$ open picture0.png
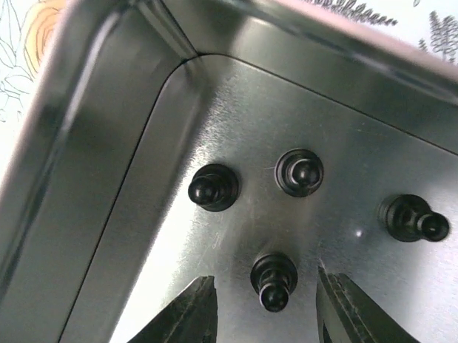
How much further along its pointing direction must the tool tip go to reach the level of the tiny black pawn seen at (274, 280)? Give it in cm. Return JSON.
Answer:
{"answer_cm": 0.6}
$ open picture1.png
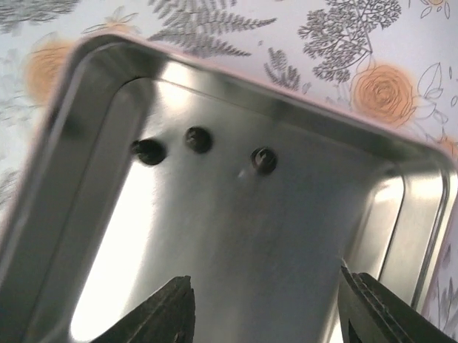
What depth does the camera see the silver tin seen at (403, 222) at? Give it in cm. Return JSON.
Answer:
{"answer_cm": 18.5}
